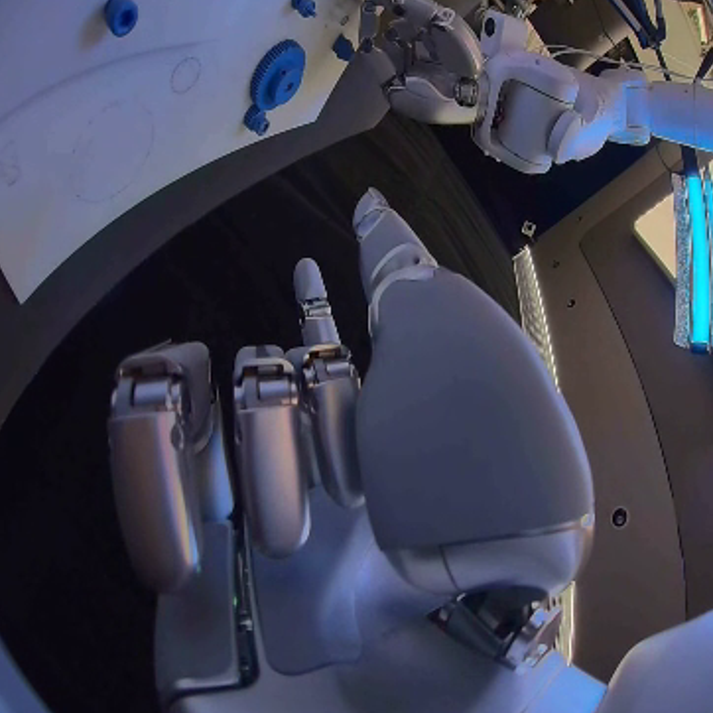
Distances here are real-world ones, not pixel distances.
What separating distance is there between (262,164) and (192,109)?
22.2cm

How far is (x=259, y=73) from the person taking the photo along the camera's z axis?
0.166 metres

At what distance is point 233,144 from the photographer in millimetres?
225

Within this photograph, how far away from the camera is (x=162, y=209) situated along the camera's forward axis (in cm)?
21.5

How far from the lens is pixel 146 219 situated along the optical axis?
20.0 cm

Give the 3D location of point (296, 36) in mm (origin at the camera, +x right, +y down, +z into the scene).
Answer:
(-61, -227, 165)

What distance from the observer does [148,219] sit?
0.202 meters

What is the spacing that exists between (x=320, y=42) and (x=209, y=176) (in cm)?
17.3

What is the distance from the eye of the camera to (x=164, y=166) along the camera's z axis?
0.162 metres

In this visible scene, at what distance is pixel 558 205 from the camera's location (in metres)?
1.876

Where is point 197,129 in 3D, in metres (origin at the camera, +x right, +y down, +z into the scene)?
(-0.136, -0.146, 0.165)

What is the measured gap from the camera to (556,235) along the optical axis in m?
1.862

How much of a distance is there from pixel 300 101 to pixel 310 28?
0.102 m

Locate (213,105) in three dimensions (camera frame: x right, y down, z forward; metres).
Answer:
(-0.121, -0.159, 0.159)

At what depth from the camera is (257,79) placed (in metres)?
0.170
